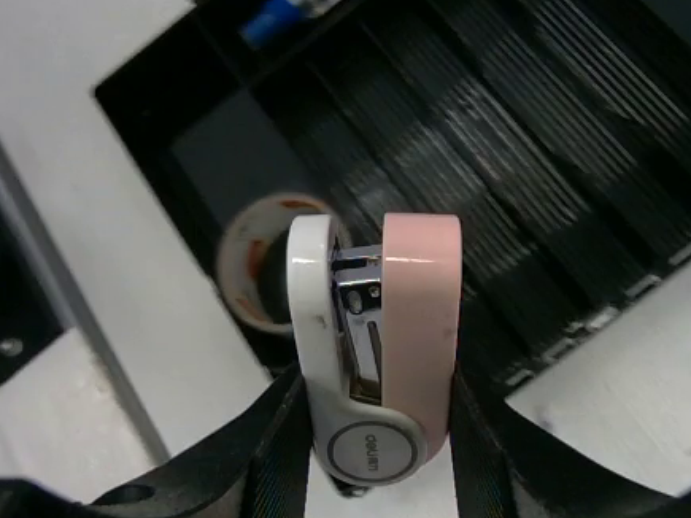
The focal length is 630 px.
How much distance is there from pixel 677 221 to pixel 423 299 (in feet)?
0.945

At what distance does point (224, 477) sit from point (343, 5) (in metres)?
0.411

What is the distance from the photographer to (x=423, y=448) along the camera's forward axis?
14.1cm

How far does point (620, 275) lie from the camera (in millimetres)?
349

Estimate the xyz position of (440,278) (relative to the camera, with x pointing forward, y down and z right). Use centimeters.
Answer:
(11.8, 0.4, 1.8)

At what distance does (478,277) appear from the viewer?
14.81 inches

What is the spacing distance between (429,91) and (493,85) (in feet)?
0.137

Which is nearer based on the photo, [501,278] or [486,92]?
[501,278]

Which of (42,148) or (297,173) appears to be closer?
(297,173)

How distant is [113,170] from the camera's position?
48.1 cm

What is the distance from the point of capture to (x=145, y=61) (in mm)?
442

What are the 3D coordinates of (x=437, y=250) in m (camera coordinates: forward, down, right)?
(0.118, -0.002, 0.018)

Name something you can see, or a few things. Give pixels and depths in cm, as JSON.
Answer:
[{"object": "tray", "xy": [629, 70], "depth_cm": 37.5}]

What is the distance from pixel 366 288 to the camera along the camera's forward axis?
0.124m

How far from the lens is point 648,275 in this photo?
1.010 ft

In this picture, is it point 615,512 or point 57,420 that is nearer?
point 615,512

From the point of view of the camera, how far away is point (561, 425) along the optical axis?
0.350m

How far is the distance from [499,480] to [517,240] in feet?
1.001
